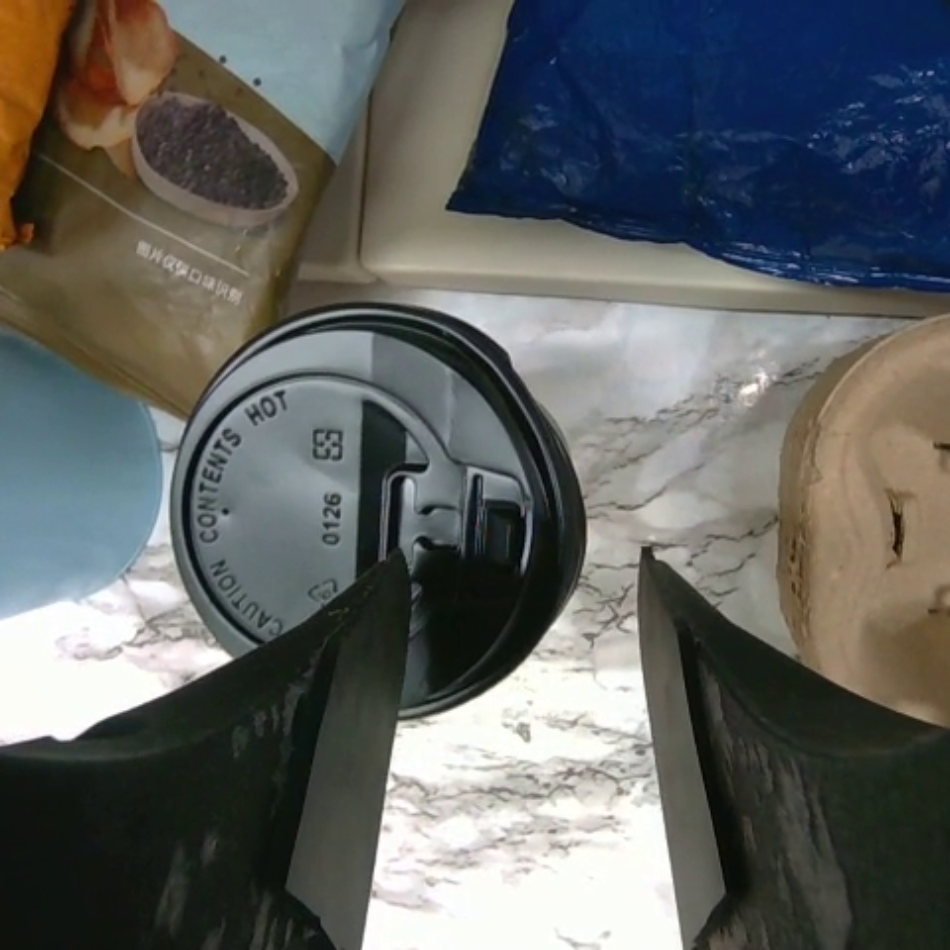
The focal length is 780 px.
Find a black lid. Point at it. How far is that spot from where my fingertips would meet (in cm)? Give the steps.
Where the fingertips would meet: pixel (521, 582), depth ≈ 14.9 cm
Black lid: pixel (361, 434), depth ≈ 15.5 cm
Ahead = object depth − fingertip depth = 15.5 − 14.9 = 0.6 cm
Right of the fingertips ≈ -3.2 cm
Down from the fingertips ≈ -2.9 cm
Distance = √(ahead² + right² + down²) = √(0.6² + (-3.2)² + (-2.9)²) = 4.4 cm
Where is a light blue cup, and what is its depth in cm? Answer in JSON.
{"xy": [36, 460], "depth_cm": 23.5}
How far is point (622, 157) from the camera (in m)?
0.202
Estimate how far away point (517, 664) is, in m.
0.162
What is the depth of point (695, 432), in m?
0.260
